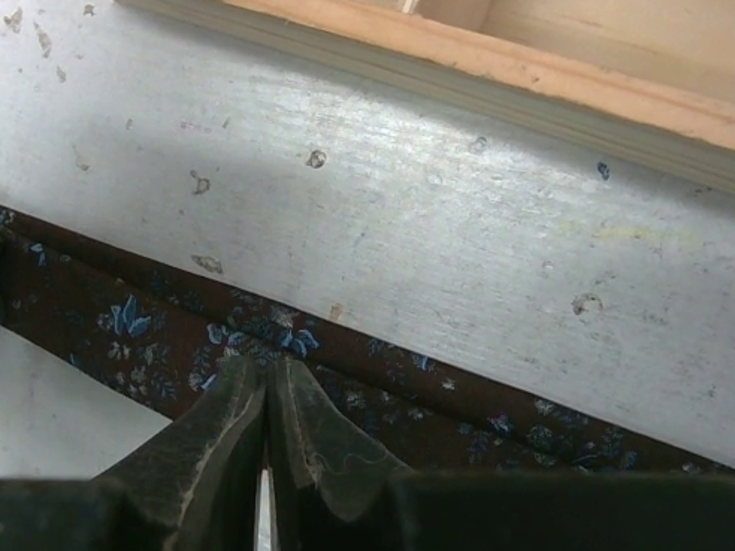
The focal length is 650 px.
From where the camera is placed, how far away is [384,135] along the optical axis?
0.570 ft

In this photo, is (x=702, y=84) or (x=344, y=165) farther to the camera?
(x=344, y=165)

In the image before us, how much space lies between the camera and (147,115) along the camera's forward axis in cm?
19.5

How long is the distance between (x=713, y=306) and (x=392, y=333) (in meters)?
0.07

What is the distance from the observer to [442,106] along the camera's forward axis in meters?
0.17

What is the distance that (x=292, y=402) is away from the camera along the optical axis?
0.11 m

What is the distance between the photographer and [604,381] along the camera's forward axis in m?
0.16

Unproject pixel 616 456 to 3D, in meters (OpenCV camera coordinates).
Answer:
(0.056, 0.042, 0.156)

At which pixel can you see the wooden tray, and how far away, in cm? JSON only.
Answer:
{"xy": [546, 75], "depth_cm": 11.4}

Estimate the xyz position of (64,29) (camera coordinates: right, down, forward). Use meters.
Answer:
(-0.099, -0.081, 0.203)

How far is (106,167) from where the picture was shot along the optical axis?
20.0 centimetres

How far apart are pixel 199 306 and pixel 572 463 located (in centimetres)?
10.7

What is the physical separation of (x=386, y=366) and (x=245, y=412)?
71mm

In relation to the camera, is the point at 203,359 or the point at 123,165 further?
the point at 123,165

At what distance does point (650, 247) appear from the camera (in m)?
0.16

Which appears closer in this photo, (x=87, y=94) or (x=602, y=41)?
(x=602, y=41)

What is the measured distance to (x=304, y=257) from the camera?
0.18 m

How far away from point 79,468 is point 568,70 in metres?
0.19
